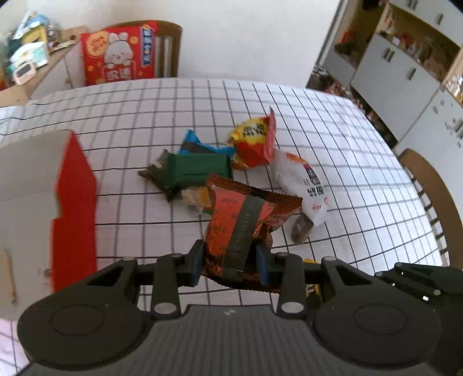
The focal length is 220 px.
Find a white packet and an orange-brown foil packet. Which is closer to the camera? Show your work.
White packet: at (293, 173), depth ≈ 31.0 cm
Orange-brown foil packet: at (248, 213), depth ≈ 13.5 cm
Comparison: 13.5 < 31.0
Closer to the camera: orange-brown foil packet
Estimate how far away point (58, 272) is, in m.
0.131
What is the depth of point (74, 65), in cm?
60.5
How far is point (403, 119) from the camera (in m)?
1.501
